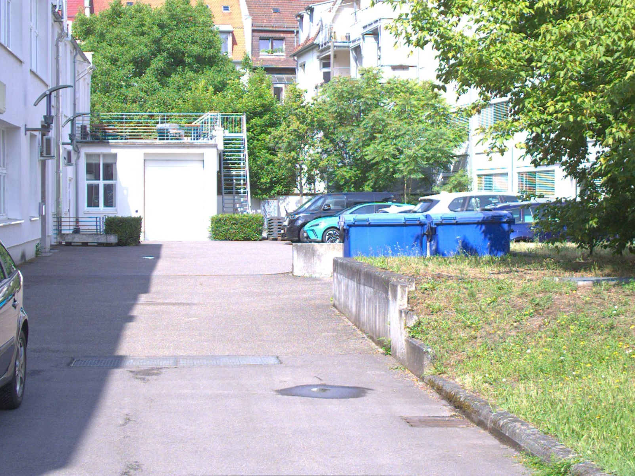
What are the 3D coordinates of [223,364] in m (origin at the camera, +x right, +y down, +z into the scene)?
(-0.97, 1.30, 14.11)

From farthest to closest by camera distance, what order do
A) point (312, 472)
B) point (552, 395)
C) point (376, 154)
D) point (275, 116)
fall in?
point (275, 116) > point (376, 154) > point (552, 395) > point (312, 472)

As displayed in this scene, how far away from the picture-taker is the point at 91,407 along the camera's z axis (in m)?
10.9

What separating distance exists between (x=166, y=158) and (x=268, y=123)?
11.7m

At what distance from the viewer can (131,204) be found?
55.7 meters

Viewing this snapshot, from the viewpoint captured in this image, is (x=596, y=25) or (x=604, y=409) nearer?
(x=604, y=409)

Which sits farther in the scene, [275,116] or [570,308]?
[275,116]

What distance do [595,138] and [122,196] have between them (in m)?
42.7

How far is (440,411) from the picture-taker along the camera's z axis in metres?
11.1

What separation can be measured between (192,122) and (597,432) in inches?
2347

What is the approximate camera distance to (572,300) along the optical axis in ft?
44.7

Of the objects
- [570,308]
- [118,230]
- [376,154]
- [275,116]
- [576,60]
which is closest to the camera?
[570,308]

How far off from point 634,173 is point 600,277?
224cm

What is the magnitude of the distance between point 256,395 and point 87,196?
44300 millimetres

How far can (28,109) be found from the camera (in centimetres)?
2983

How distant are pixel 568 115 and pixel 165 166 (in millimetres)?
43251

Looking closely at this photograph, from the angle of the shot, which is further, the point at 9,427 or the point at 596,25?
the point at 596,25

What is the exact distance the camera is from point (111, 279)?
26.3m

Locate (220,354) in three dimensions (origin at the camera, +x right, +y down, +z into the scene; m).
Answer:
(-1.05, 1.25, 14.72)

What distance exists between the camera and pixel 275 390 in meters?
12.1

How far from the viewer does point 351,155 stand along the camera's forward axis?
63.8 m

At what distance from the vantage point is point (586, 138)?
14.8 m

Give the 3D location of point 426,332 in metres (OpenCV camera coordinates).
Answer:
(1.08, 0.93, 13.58)
